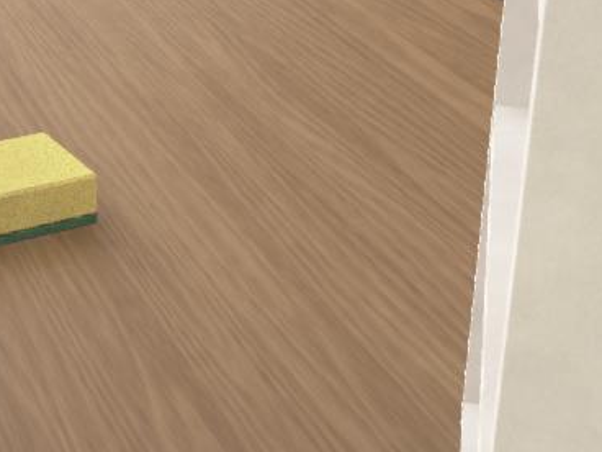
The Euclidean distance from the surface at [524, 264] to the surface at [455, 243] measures 0.577 meters.
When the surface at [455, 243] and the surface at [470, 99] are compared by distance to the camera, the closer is the surface at [455, 243].
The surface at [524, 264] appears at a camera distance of 0.271 meters.
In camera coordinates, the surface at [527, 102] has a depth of 0.601 meters.
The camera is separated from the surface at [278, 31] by 1.177 meters.
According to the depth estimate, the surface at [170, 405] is 0.681 meters from the camera.
